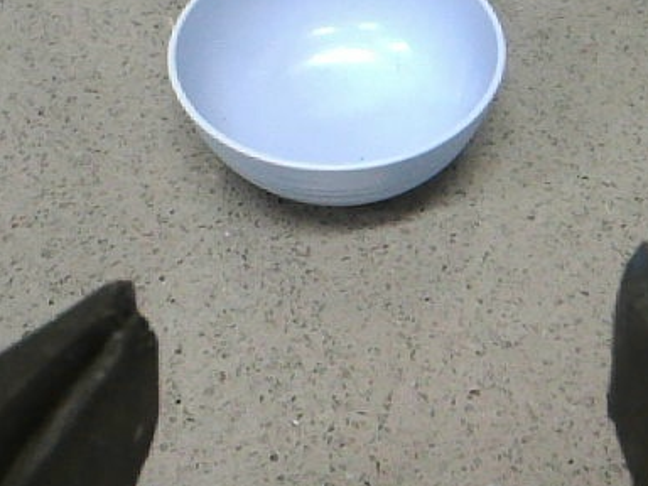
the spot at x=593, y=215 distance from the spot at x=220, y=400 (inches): 6.5
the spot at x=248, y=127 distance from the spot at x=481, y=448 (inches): 6.4
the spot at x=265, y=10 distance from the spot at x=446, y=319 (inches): 6.3
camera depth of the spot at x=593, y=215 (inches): 13.2
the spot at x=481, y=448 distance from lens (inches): 11.2
